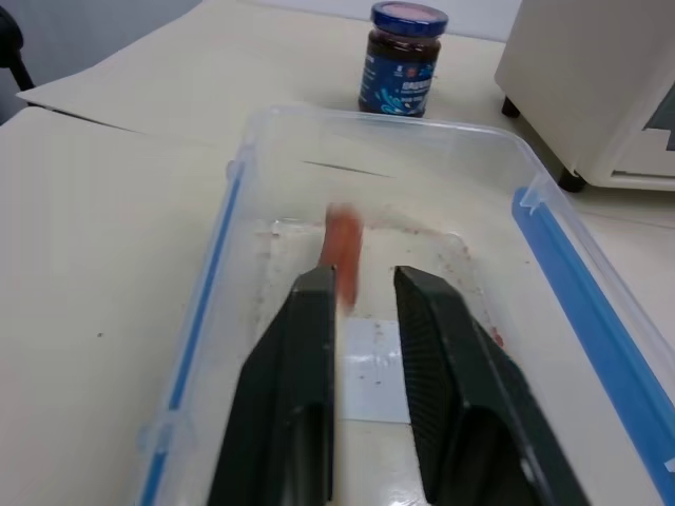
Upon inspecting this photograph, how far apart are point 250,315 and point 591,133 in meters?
0.239

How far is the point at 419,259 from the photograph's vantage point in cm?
22.6

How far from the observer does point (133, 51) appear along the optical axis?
408mm

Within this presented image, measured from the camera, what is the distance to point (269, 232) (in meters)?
0.223

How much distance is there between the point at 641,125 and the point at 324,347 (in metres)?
0.261

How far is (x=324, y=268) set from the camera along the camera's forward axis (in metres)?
0.092

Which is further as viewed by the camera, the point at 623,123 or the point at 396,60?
the point at 396,60

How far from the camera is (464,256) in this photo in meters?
0.229

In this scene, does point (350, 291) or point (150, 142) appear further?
point (150, 142)

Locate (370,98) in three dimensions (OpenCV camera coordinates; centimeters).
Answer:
(2.6, -12.8, 33.5)

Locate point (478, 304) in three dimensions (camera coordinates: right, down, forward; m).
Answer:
(0.069, 0.024, 0.205)

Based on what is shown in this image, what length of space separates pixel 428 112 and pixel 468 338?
33.4 cm

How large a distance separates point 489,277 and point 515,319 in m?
0.029

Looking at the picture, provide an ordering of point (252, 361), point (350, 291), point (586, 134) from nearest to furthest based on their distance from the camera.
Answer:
point (252, 361), point (350, 291), point (586, 134)

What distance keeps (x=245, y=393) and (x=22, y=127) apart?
32.7 centimetres

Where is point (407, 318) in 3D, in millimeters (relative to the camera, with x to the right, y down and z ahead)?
(14, 13, 85)

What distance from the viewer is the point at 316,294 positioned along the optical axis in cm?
8.0

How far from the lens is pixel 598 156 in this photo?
256 mm

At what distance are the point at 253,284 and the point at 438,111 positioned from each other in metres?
0.256

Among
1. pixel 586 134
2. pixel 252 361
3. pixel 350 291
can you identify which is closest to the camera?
pixel 252 361

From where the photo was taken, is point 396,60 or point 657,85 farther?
point 396,60

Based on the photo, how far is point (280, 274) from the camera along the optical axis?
20.6 centimetres

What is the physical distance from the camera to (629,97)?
235mm
